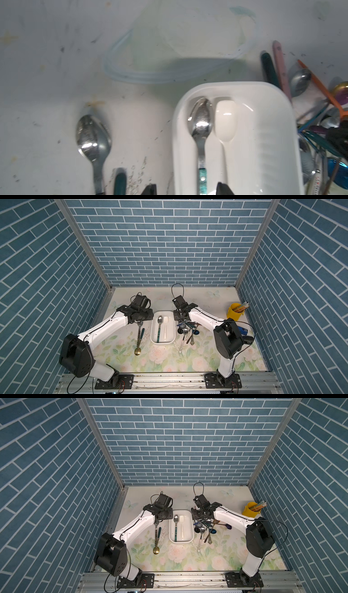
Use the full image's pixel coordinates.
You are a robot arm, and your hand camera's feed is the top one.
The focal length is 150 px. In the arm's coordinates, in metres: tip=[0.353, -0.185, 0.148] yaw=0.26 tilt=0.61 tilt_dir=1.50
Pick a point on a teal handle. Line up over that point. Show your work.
Teal handle: at (119, 189)
Where the gripper would land: (166, 145)
Offset right in the image ≈ -0.064 m
Offset up in the image ≈ -0.051 m
Image right, in the arm's axes = (cos(yaw), sin(yaw)) = (cos(0.26), sin(0.26)) = (0.966, 0.257)
Image up, in the arm's axes = (-sin(yaw), cos(yaw)) = (-0.257, 0.966)
Move = offset right · image right + offset up · image up = -0.064 · (0.966, 0.257) + (-0.051) · (-0.257, 0.966) = (-0.049, -0.066) m
New position = tip + move = (0.353, -0.185) + (-0.049, -0.066) = (0.304, -0.251) m
Distance to move = √((-0.049)² + (-0.066)²) = 0.082 m
Lined up to begin with (within 0.02 m)? 0.082 ≥ 0.02, so no
